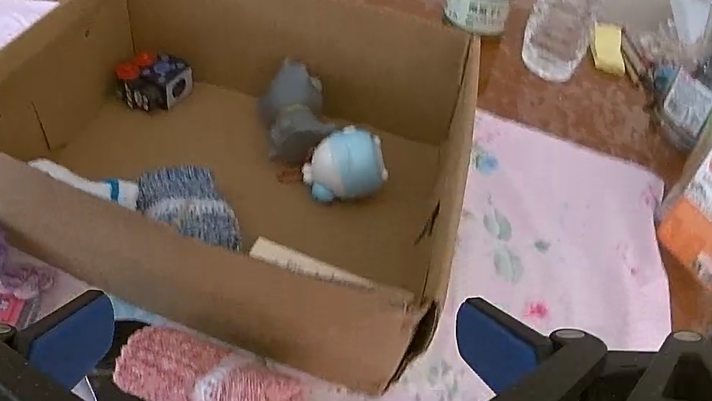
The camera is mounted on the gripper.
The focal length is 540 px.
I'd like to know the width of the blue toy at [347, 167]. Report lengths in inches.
About 2.2 in.

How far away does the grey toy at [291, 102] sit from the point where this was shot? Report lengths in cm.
About 37.7 cm.

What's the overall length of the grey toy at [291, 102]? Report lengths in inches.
About 2.6 in.

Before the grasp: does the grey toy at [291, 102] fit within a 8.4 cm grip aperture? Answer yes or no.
Yes.

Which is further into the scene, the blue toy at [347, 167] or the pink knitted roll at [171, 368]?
The blue toy.

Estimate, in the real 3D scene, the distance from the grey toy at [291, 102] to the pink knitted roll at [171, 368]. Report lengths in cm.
About 21.3 cm.

